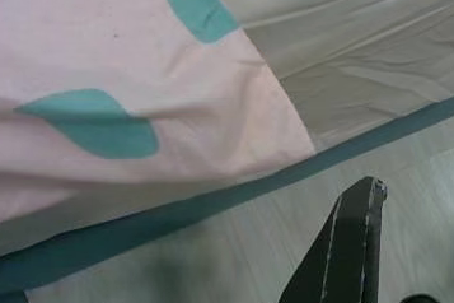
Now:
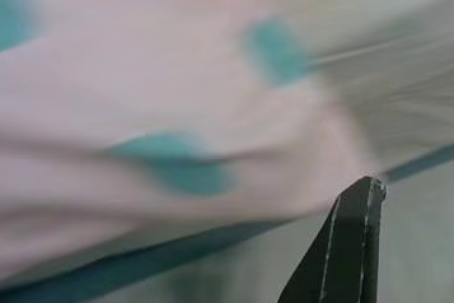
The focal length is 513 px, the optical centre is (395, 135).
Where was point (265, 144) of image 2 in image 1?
[189, 103]
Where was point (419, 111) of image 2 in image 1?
[370, 77]
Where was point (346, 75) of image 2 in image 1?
[287, 38]
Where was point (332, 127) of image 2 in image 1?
[261, 86]
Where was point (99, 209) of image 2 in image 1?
[19, 173]
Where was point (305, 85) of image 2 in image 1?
[232, 43]
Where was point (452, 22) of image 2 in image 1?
out of view
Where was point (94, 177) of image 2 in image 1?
[9, 139]
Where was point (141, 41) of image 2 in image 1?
out of view
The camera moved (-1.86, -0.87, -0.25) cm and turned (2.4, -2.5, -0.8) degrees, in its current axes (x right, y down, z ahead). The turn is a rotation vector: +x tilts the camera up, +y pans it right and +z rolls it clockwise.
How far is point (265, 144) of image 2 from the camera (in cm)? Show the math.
Match in image 1: (189, 103)
Lens distortion: small
Without the rotation = (189, 103) rotated by (-2.4, 2.5, 0.8) degrees = (215, 122)
Shift in x = 215 − 265 = -50 px
Pixels from centre = 215 − 395 = -180 px
Depth = (focal length × move right − pixels from centre × move ahead) / shift = (513 × (-1.86) − (-180) × (-0.25)) / (-50) = (-954.18 − 45) / (-50) = -999.18 / (-50) = 20.0 cm
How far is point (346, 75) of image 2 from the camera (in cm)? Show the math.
Match in image 1: (287, 38)
Lens distortion: small
Without the rotation = (287, 38) rotated by (-2.4, 2.5, 0.8) degrees = (312, 59)
Shift in x = 312 − 346 = -34 px
Pixels from centre = 312 − 395 = -83 px
Depth = (focal length × move right − pixels from centre × move ahead) / shift = (513 × (-1.86) − (-83) × (-0.25)) / (-34) = (-954.18 − 20.75) / (-34) = -974.93 / (-34) = 28.7 cm
